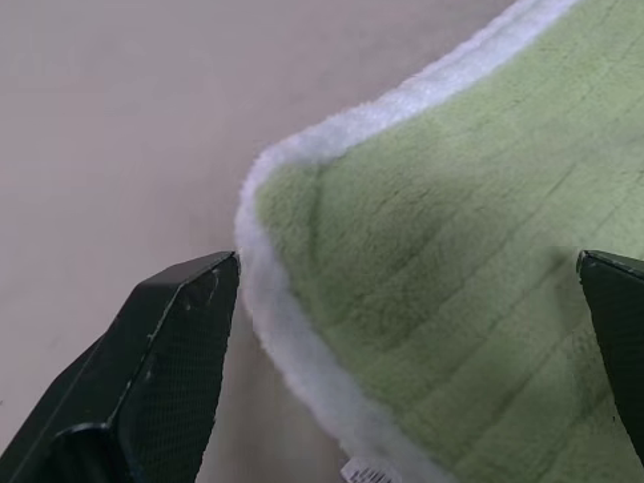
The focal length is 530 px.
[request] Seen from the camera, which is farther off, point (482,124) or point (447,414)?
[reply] point (482,124)
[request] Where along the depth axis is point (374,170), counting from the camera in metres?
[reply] 0.120
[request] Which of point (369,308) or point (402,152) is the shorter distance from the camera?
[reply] point (369,308)
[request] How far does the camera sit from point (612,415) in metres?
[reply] 0.089
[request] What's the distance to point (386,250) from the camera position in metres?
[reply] 0.106
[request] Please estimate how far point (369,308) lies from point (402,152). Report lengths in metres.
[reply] 0.042
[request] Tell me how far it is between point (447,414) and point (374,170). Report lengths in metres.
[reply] 0.056
